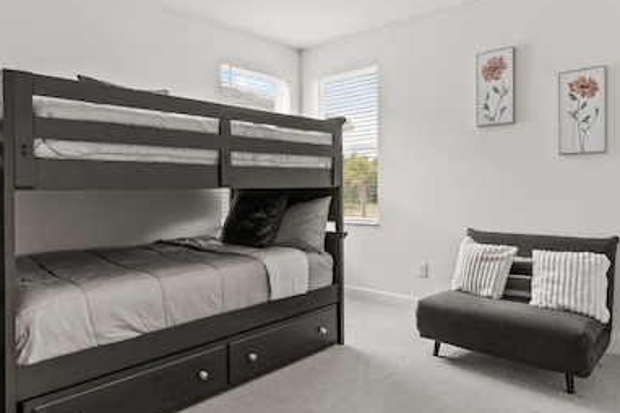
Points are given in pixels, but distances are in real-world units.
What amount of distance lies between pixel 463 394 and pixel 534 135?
74.9 inches

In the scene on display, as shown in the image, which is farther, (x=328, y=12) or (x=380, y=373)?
(x=328, y=12)

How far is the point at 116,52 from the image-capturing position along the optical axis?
11.8 feet

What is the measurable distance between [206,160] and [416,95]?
87.1 inches

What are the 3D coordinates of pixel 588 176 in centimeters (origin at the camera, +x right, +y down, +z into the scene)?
(189, -20, 299)

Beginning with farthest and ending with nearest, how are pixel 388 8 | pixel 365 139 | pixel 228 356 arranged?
pixel 365 139 > pixel 388 8 > pixel 228 356

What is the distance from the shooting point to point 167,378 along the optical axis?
2.33 metres

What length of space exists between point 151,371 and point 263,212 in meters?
1.37

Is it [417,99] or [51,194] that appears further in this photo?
[417,99]

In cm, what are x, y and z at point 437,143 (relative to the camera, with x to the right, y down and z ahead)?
(109, -53, 383)

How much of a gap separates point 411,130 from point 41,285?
9.74ft

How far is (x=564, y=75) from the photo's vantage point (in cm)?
306

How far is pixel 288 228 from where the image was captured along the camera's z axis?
3380 mm

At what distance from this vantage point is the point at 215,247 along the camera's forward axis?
324 cm

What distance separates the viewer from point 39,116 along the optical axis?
1.92m

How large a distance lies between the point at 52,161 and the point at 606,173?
315 centimetres

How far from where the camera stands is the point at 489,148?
138 inches

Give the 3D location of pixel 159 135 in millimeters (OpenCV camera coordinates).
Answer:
(-706, -339, 2256)

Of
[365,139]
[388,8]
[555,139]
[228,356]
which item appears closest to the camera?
[228,356]

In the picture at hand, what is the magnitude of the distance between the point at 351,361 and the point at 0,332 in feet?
6.09

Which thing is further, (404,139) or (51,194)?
(404,139)

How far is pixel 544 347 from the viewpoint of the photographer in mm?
2397

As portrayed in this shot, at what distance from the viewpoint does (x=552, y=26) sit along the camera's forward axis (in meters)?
3.12
